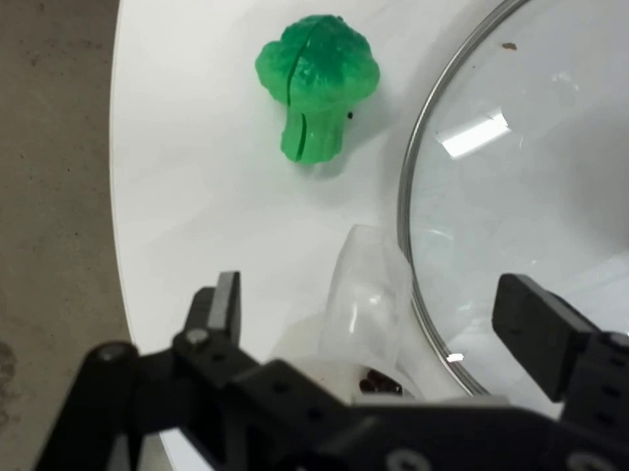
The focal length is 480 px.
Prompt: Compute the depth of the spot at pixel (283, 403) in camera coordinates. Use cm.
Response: 8.7 centimetres

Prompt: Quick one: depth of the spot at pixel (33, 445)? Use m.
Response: 1.114 metres

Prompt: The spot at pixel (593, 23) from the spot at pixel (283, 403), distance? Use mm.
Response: 225 millimetres

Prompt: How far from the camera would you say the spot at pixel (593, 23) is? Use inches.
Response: 8.8 inches

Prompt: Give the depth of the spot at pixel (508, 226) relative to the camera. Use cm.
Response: 24.0 centimetres

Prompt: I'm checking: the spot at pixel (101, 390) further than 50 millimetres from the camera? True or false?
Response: true

